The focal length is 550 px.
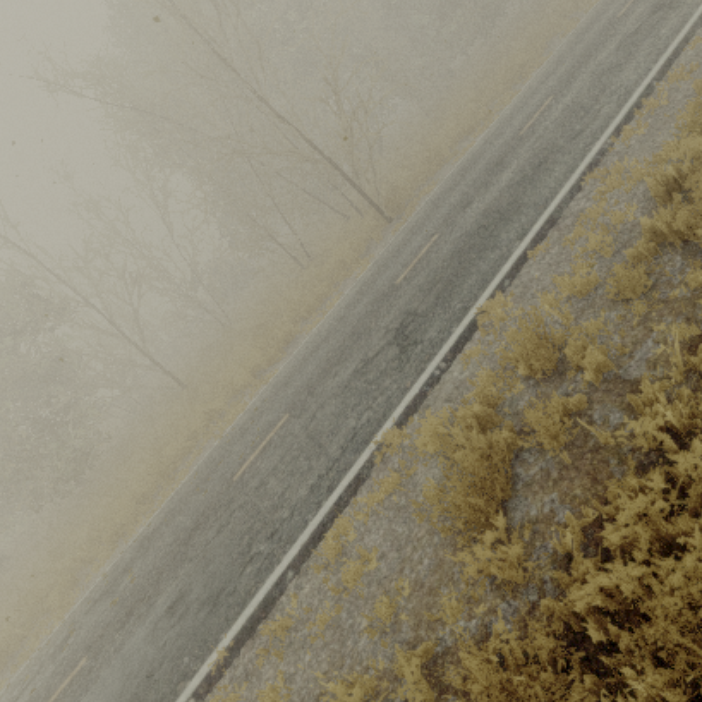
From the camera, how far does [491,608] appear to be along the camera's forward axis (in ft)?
14.9

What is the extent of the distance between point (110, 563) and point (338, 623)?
1029 centimetres

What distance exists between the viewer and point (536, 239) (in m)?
8.27

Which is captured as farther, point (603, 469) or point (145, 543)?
point (145, 543)

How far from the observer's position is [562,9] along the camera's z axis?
21200 millimetres

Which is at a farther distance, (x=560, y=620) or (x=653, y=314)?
(x=653, y=314)

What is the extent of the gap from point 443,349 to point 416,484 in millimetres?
2262

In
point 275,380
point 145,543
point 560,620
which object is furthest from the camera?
point 275,380

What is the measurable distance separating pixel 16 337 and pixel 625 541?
2319cm

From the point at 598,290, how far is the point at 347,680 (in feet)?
15.9

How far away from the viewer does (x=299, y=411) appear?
419 inches

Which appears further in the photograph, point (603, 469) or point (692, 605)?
point (603, 469)

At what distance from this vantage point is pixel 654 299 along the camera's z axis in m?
5.36

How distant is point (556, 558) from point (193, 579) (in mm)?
6340

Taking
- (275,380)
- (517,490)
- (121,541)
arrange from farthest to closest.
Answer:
(121,541) → (275,380) → (517,490)

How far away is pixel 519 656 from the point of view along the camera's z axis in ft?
12.3

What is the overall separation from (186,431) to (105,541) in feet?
10.9

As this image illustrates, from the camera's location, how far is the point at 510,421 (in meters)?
5.57

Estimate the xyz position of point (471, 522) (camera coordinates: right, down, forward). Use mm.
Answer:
(1075, 1487, 4862)

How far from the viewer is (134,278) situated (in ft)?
74.1

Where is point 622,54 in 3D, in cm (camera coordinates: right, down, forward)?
(601, -659, 1104)

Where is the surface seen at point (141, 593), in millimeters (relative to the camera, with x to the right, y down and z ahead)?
(-3476, 4057, 10252)

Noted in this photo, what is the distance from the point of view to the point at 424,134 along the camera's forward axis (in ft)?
77.7
